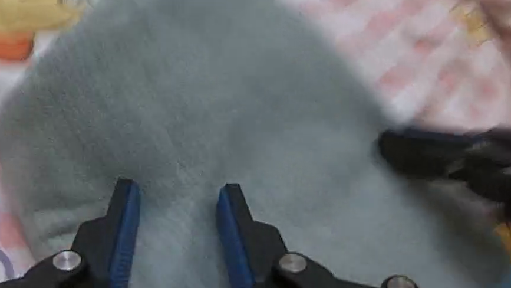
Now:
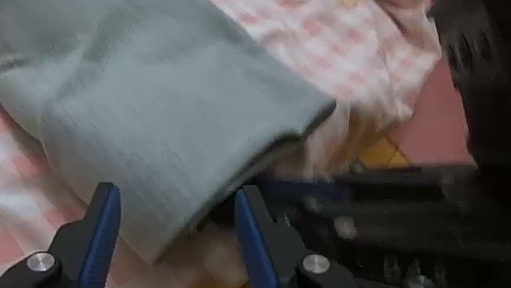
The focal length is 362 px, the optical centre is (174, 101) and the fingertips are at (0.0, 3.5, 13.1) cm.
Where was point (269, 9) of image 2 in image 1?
[406, 59]
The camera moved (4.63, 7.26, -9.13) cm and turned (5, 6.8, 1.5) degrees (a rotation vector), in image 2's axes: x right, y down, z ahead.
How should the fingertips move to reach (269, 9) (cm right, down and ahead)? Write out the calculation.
In image 1: (406, 59)
Lens distortion: too large to triangulate
Estimated depth ≈ 32.4 cm
Right of the camera ≈ 8.8 cm
Down from the camera ≈ -8.6 cm
Offset = (right, down, depth) - fingertips = (8.8, -8.6, 32.4) - (0.0, 3.5, 13.1) = (8.8, -12.1, 19.3) cm
Between the fingers? no
